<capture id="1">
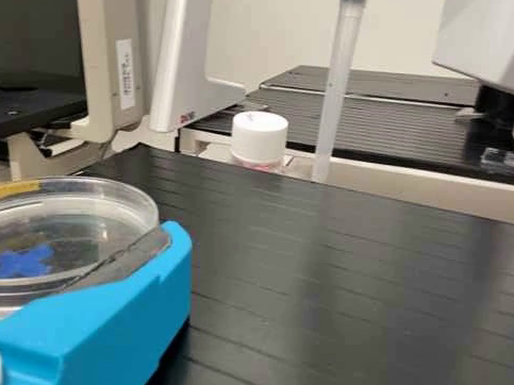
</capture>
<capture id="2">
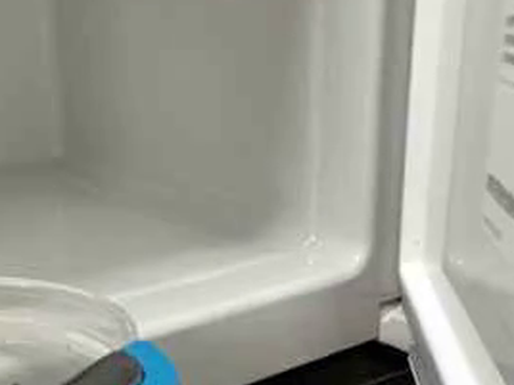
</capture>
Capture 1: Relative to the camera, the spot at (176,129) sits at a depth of 45.5 cm.
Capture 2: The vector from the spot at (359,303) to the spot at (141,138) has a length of 18.4 cm.
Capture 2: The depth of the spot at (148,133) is 45.4 cm.
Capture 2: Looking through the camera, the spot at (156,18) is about 43.4 cm away.
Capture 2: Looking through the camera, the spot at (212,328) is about 29.5 cm away.
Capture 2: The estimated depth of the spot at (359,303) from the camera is 32.5 cm.
